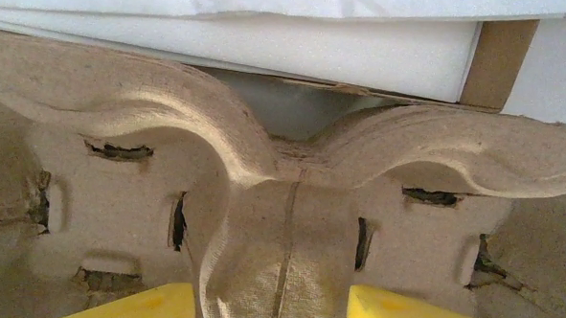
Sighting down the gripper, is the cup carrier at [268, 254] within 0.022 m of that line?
Yep
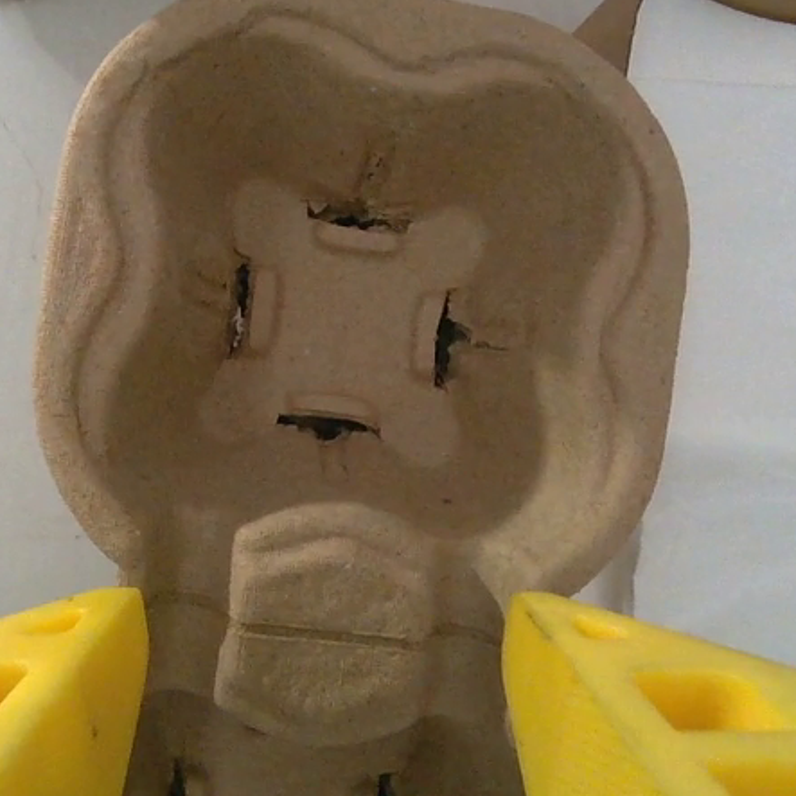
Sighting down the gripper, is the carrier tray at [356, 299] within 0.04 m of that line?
Yep
